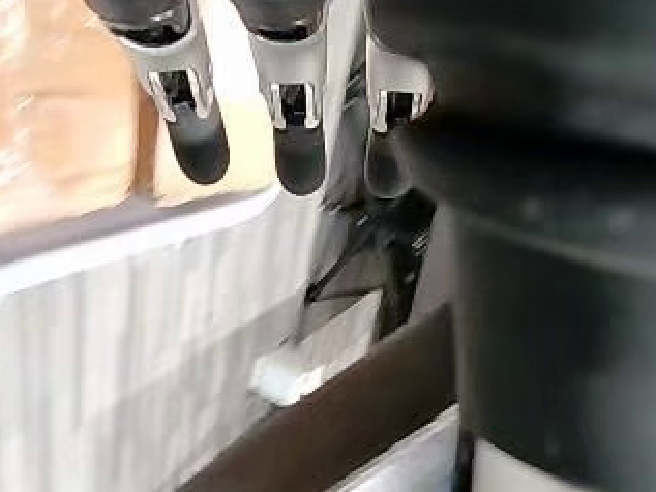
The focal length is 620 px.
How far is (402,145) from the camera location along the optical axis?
0.219 ft

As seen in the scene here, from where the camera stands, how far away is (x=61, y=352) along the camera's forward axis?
3.548 ft

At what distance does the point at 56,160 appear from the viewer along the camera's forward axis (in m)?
0.306

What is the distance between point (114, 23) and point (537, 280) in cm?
11.0

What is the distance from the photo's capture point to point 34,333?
1018mm

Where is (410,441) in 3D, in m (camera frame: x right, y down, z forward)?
(0.013, 0.031, 0.098)

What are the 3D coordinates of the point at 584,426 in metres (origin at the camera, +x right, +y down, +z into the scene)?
(0.023, 0.016, 0.054)

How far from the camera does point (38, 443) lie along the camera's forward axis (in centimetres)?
110.7

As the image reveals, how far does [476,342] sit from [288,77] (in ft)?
0.354

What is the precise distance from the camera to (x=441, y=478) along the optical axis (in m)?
0.143

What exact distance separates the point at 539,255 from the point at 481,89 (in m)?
0.016

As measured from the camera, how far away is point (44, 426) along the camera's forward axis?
110.3 cm

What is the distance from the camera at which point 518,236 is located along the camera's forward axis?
0.055 m

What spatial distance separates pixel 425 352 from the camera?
10.8cm

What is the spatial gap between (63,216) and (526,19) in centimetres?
31.2

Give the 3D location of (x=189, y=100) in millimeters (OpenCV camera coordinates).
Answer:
(-35, -37, 165)

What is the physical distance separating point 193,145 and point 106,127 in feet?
0.555
